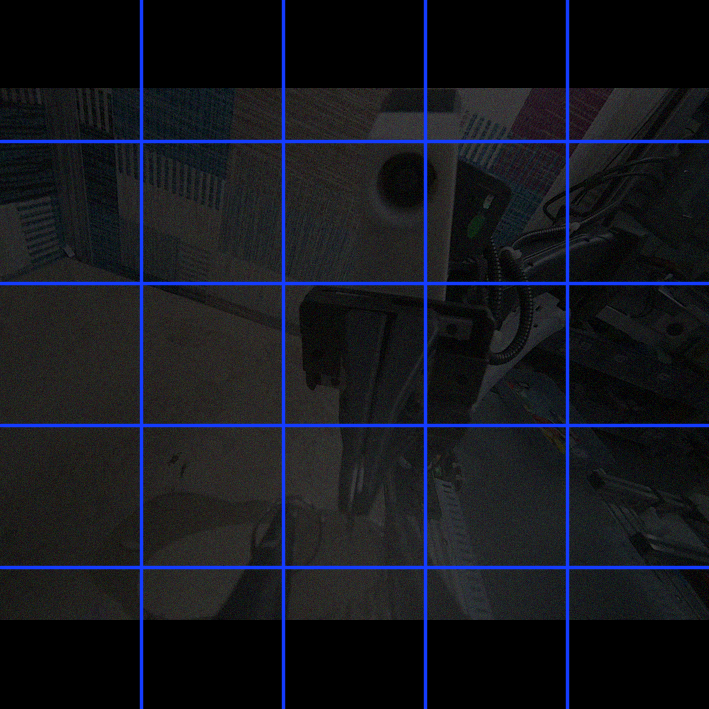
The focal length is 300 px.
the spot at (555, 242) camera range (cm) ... 35.2
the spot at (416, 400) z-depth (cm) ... 14.7
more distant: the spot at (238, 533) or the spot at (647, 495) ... spot at (647, 495)
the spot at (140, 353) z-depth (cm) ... 48.6
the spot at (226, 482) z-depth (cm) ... 39.0
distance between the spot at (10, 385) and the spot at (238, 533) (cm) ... 35.1
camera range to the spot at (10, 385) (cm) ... 37.0
